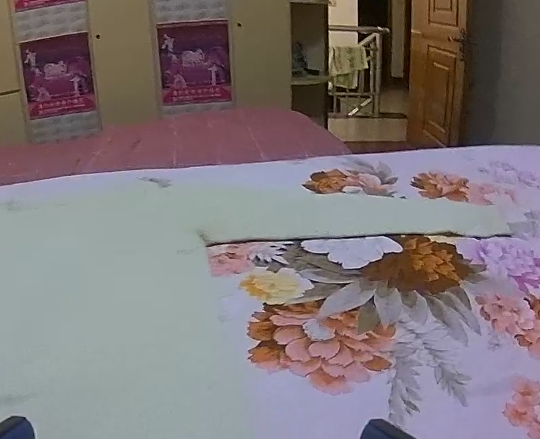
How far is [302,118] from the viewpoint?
2.206 m

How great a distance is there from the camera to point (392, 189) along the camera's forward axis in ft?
2.312

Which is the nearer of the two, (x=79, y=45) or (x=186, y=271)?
(x=186, y=271)

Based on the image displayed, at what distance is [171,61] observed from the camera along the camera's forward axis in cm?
265.5

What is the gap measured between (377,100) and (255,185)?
4.519m

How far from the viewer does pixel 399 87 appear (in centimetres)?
624.7

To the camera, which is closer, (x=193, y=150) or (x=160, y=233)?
(x=160, y=233)

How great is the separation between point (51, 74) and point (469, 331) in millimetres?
2640

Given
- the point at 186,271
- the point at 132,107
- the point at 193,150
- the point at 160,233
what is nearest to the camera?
the point at 186,271

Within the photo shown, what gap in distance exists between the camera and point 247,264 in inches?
20.10

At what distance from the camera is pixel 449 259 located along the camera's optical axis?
0.529 metres

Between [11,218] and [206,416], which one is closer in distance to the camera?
[206,416]

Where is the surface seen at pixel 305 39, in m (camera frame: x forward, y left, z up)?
(3.092, -0.246, 1.148)

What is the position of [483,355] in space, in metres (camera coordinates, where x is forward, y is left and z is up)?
(0.385, -0.180, -0.105)

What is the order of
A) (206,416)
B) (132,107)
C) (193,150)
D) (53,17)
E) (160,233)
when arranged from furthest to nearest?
1. (132,107)
2. (53,17)
3. (193,150)
4. (160,233)
5. (206,416)

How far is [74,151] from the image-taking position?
1.981m

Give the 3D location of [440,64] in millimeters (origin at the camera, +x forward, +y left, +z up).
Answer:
(3160, -1148, 1056)

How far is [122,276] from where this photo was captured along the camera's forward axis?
1.581 feet

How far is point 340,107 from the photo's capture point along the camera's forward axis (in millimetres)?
4581

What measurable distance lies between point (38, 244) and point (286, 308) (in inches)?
11.90

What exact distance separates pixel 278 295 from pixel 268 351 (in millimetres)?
80

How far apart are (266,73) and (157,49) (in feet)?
2.025

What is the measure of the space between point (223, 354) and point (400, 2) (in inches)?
277.07
